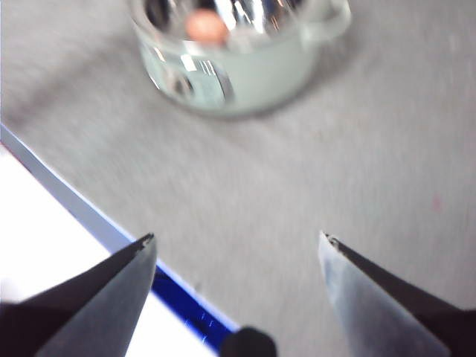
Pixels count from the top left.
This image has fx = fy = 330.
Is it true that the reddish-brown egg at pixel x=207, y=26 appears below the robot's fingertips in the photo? no
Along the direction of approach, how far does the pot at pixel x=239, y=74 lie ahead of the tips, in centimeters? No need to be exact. 29 cm
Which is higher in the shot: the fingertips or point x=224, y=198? point x=224, y=198
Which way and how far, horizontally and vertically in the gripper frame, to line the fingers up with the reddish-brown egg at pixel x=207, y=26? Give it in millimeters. 48 mm left, 97 mm up
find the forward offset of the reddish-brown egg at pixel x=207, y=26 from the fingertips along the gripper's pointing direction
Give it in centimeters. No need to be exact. 37 cm
